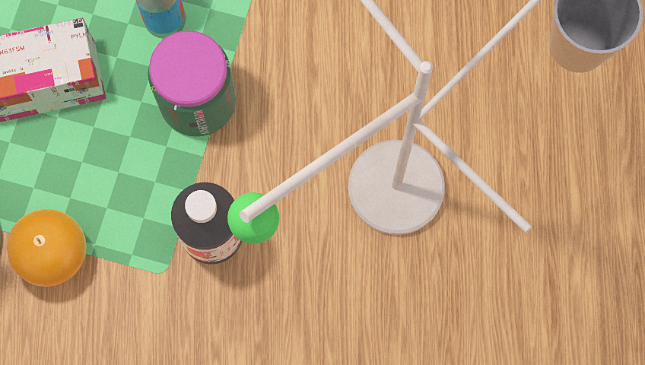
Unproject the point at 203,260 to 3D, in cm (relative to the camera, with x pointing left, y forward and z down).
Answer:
(12.6, 135.8, 8.3)

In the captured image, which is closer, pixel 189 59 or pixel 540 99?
pixel 189 59

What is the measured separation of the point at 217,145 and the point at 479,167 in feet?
0.94

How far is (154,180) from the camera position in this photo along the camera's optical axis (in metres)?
1.40

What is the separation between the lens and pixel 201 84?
130.1cm

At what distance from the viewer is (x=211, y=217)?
4.106 feet

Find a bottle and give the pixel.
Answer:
(204, 223)

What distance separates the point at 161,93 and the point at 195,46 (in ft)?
0.20

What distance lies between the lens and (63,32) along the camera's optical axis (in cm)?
135.8

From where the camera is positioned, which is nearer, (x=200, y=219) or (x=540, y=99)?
(x=200, y=219)

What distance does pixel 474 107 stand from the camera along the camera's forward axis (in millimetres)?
1421

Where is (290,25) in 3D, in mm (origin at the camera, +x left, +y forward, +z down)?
(36, 1443, -177)

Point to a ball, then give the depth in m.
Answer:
(256, 225), 0.969 m

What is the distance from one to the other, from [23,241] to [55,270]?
4.4 centimetres

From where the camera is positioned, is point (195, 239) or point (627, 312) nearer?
point (195, 239)

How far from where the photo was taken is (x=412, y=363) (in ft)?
4.44

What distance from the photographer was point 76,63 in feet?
4.43

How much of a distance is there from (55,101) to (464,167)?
502 mm

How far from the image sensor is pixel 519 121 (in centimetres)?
141.7
